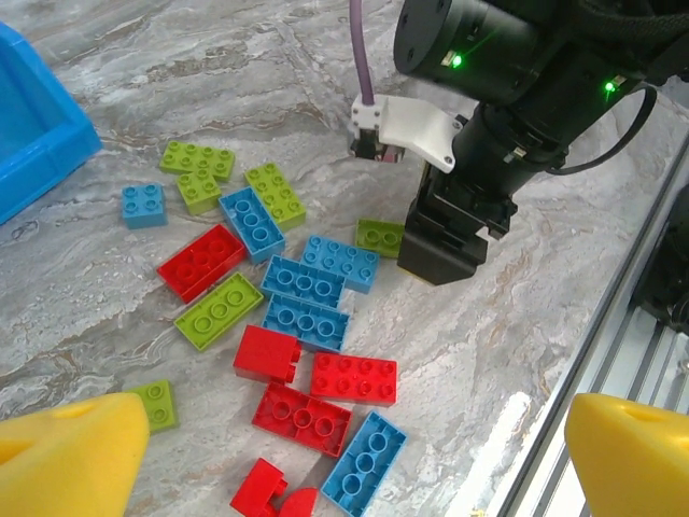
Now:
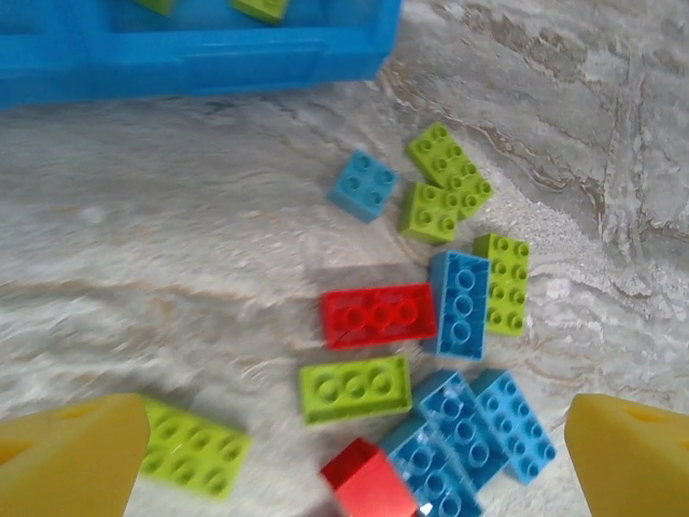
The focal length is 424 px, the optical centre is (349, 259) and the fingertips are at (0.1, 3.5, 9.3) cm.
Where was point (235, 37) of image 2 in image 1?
out of view
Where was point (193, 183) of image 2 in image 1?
[35, 279]
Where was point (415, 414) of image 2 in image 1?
[268, 297]
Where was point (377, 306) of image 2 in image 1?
[196, 256]
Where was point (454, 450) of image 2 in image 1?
[305, 297]
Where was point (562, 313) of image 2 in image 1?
[336, 184]
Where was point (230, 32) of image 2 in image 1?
out of view
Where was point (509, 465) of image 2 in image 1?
[347, 280]
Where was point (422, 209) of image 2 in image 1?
[188, 190]
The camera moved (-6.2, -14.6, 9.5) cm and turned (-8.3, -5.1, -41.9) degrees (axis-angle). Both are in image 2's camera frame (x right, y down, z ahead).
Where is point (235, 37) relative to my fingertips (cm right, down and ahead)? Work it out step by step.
Match in image 1: out of view, so can't triangulate
Estimated depth ≈ 20.5 cm
Right of the camera ≈ -5.6 cm
Down from the camera ≈ -10.9 cm
From the fingertips = (right, down, depth) - fingertips = (-5.6, -10.9, 20.5) - (0.1, 3.5, 9.3) = (-5.7, -14.4, 11.2) cm
If I closed now, would that point be between the fingertips? no
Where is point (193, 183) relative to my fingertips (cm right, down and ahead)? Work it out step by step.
Match in image 1: (35, 279)
Lens distortion: small
Corrected for the turn = (35, 279) rotated by (8.3, 5.1, 41.9) degrees = (162, 24)
Disparity in y = 24 - 183 = -159 px
Pixels from centre = 24 - 259 = -235 px
Depth = (focal length · move down - pixels from centre · move ahead) / disparity = (424 · (-14.6) - (-235) · 9.5) / (-159) = (-6190.4 - (-2232.5)) / (-159) = -3957.9 / (-159) = 24.9 cm
Right of the camera = (x - centre x) · depth / focal length = (193 - 349) · 24.9 / 424 = -9.2 cm
Down from the camera = (y - centre y) · depth / focal length = (183 - 259) · 24.9 / 424 = -4.5 cm
From the fingertips = (right, down, depth) - fingertips = (-9.2, -4.5, 24.9) - (0.1, 3.5, 9.3) = (-9.3, -8.0, 15.6) cm
If I closed now, would that point be between the fingertips? no
